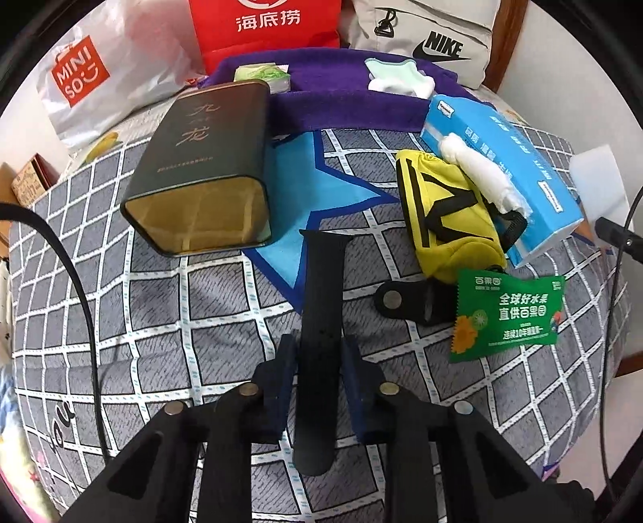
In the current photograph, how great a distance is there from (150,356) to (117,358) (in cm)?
3.0

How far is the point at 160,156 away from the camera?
0.327ft

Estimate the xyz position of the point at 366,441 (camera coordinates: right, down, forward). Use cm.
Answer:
(1.5, 5.1, 6.4)

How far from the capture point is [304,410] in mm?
107

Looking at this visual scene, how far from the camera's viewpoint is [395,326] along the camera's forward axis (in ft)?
0.42

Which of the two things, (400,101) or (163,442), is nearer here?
(163,442)

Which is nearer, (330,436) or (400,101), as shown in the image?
(330,436)

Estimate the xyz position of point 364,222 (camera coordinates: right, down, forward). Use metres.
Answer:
(0.031, -0.037, 0.157)

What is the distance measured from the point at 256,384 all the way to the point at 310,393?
0.124 feet

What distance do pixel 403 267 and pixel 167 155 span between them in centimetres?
14.8

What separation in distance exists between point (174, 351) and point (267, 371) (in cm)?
6.3

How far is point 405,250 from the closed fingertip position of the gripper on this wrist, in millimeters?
78

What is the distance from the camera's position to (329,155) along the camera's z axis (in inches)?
7.17

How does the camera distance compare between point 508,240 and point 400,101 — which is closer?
point 508,240

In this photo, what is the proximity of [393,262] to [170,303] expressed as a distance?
0.14 m

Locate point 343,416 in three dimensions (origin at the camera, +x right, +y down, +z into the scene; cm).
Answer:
(1.3, 6.9, 11.0)

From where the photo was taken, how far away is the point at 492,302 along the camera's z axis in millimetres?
119

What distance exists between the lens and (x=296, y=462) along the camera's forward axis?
96 mm

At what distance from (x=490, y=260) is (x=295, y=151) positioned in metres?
0.17

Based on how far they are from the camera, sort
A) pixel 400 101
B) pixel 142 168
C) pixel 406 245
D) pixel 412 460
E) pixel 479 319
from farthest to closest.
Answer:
pixel 400 101 → pixel 406 245 → pixel 479 319 → pixel 142 168 → pixel 412 460

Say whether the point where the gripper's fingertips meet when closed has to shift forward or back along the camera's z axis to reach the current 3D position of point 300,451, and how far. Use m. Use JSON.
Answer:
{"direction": "back", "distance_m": 0.032}

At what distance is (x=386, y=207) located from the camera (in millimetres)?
162

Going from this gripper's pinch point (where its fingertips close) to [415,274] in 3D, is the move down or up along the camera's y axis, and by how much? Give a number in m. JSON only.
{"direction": "up", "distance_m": 0.038}

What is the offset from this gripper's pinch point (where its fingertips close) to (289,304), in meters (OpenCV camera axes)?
(-0.014, -0.021, 0.001)

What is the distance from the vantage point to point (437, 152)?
0.627ft

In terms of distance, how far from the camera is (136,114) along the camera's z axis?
0.24 meters

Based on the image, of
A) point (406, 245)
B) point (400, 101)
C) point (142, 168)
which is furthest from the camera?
point (400, 101)
